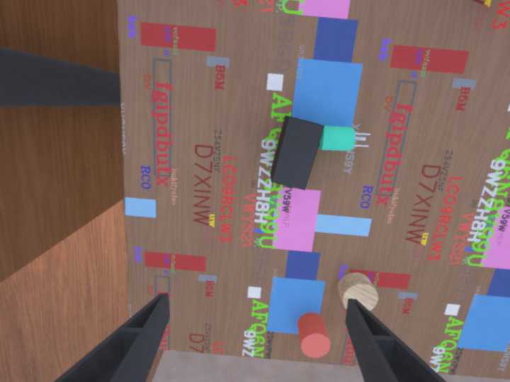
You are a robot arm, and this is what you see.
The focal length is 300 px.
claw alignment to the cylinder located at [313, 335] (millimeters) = right by 68 / down by 216
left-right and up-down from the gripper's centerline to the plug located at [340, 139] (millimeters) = right by 84 / up by 30
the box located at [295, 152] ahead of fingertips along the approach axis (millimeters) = 220
